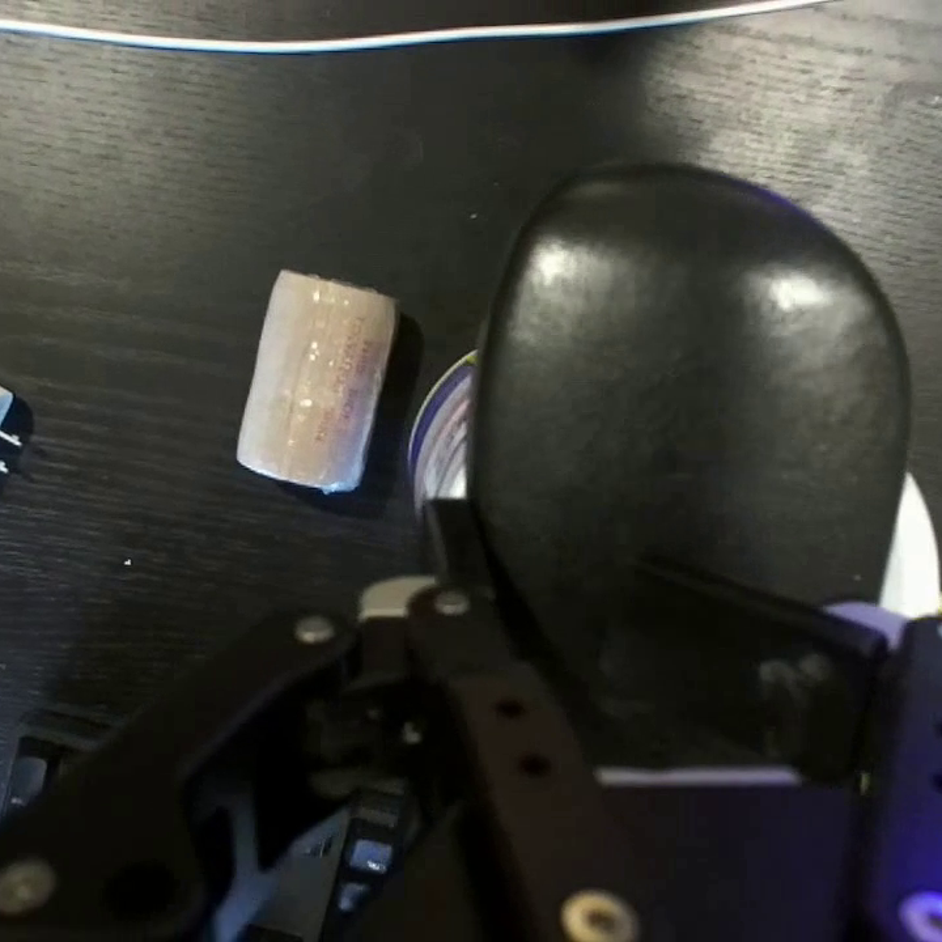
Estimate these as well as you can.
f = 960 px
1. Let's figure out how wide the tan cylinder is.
50 millimetres
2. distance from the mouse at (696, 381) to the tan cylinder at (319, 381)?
224 millimetres
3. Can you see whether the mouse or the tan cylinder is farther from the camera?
the tan cylinder
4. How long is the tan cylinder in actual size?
77 millimetres
